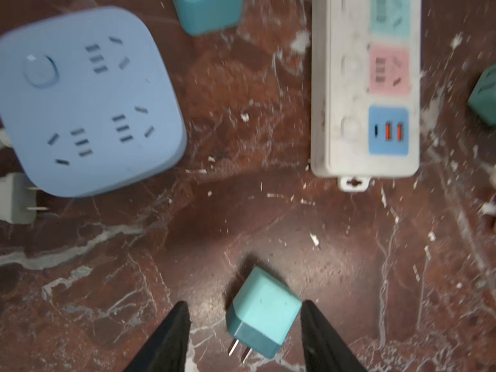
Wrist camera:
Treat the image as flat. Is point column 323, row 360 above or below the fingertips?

below

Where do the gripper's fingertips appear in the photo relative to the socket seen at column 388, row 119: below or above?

below

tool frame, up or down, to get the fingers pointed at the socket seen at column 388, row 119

up

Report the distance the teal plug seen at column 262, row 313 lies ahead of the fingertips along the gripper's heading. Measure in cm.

3.9 centimetres

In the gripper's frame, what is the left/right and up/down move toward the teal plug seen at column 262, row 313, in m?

0.013 metres to the right / 0.055 metres down

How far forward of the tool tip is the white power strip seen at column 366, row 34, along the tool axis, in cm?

12.9 centimetres

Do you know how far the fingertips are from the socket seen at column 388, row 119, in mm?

164 millimetres

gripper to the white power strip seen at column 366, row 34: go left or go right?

right

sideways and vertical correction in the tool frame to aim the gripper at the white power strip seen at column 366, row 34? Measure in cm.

9.2 centimetres to the right / 11.3 centimetres up

